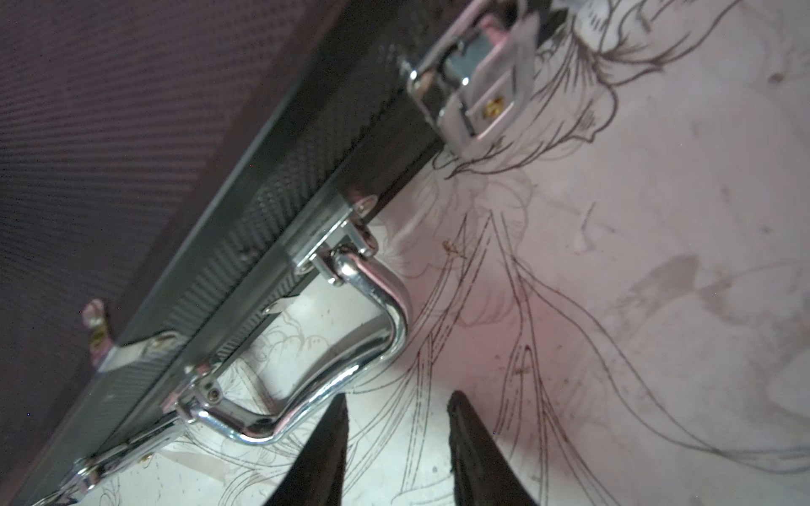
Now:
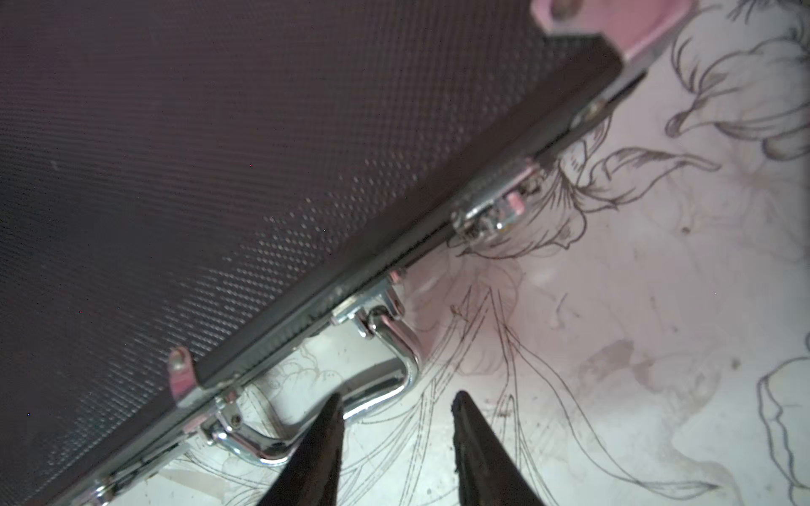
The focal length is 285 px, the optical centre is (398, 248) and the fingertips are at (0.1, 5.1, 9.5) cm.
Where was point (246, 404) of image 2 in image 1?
[237, 380]
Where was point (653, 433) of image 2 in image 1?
[737, 381]
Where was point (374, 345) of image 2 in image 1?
[357, 301]
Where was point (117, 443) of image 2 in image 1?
[57, 418]
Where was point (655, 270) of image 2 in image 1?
[728, 147]
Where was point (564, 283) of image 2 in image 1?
[590, 190]
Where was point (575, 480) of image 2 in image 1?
[622, 451]
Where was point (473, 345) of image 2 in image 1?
[475, 287]
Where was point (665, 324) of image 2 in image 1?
[748, 223]
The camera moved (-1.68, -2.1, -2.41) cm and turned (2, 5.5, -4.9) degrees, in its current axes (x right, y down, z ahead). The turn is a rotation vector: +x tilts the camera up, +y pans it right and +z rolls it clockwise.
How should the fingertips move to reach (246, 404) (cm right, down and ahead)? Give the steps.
In image 1: (237, 380)
Lens distortion: small
Without the rotation = (237, 380) rotated by (-2, -5.5, 4.9) degrees = (183, 385)
Parallax in x = 183 - 246 = -63 px
Pixels from centre = 183 - 398 = -215 px
Depth = (focal length * move right - pixels from centre * move ahead) / parallax = (285 * (-1.68) - (-215) * (-2.41)) / (-63) = (-478.8 - 518.15) / (-63) = -996.95 / (-63) = 15.8 cm
Right of the camera ≈ -8.4 cm
Down from the camera ≈ 8.1 cm
From the fingertips = (right, down, depth) - fingertips = (-8.4, 8.1, 15.8) - (0.1, 5.1, 9.5) = (-8.5, 3.0, 6.3) cm
Between the fingers? no
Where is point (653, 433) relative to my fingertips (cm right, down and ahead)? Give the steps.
In image 1: (737, 381)
Lens distortion: small, but non-square pixels can throw off triangulation
Depth ≈ 10.0 cm
Right of the camera ≈ 9.0 cm
Down from the camera ≈ 6.1 cm
From the fingertips = (right, down, depth) - fingertips = (9.0, 6.1, 10.0) - (0.1, 5.1, 9.5) = (8.9, 1.0, 0.5) cm
Between the fingers? no
